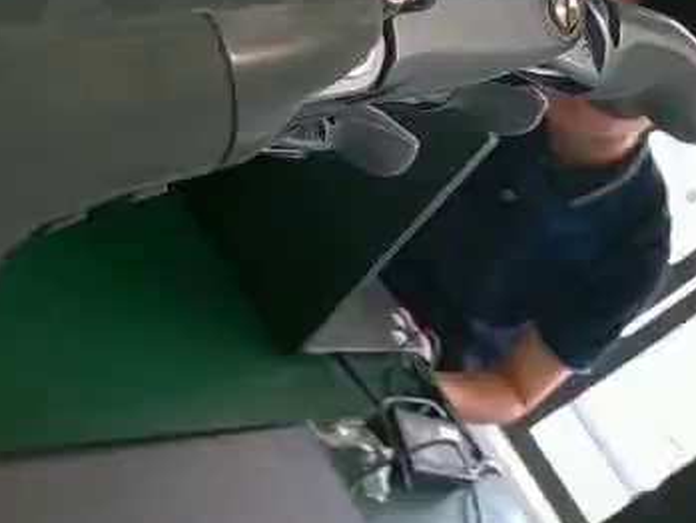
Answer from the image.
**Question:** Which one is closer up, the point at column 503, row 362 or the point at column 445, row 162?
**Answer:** The point at column 445, row 162

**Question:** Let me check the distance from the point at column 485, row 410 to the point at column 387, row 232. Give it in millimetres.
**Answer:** 507 mm

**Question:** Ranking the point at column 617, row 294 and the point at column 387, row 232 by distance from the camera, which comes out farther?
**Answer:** The point at column 617, row 294

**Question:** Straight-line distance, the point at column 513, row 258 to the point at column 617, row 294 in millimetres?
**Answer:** 122 mm

